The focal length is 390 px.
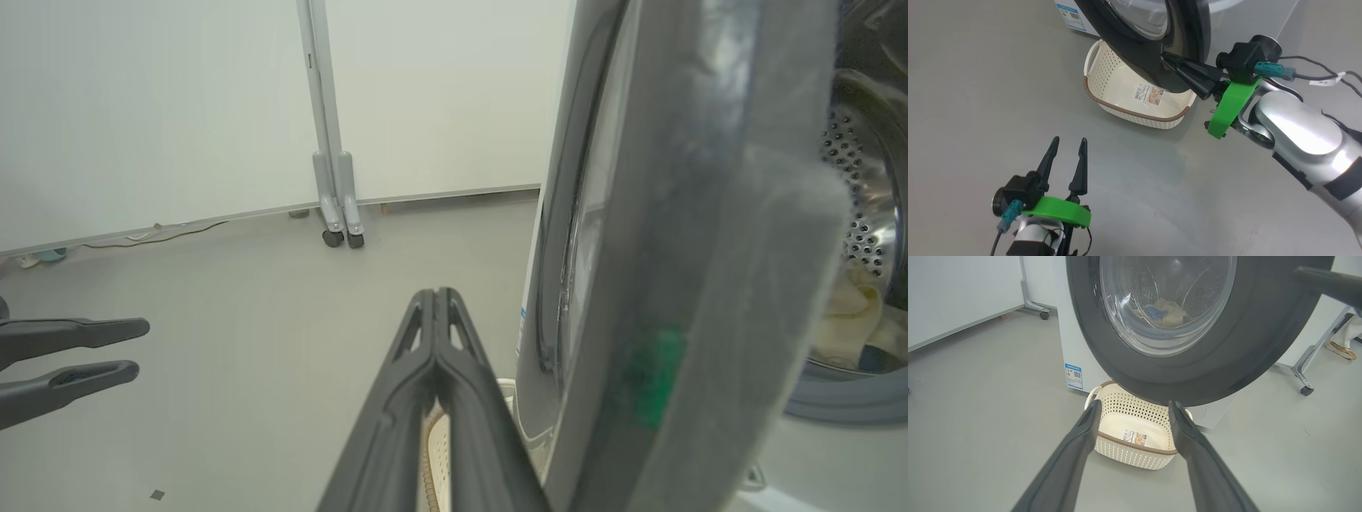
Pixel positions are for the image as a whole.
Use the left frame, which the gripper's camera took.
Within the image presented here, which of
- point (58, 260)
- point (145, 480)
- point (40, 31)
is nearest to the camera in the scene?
point (145, 480)

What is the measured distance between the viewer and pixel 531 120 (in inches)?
47.88

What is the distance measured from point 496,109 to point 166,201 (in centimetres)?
99.6

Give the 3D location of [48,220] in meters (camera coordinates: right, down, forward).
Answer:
(-1.097, -0.096, 0.961)

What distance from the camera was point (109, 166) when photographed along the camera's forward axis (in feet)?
3.152

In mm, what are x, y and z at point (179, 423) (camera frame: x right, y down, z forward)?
(-428, 262, 577)

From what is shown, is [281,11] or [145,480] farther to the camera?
[281,11]

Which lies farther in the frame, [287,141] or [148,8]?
[287,141]

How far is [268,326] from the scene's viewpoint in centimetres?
78.2

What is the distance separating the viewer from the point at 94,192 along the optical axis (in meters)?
0.976

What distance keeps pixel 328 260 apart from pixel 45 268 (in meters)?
0.689

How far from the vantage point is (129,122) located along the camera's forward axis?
3.047ft

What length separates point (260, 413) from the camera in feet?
2.007

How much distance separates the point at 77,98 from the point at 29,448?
805 millimetres

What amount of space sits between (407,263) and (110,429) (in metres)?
0.671

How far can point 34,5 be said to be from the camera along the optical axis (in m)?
0.734

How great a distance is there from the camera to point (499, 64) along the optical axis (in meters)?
1.087
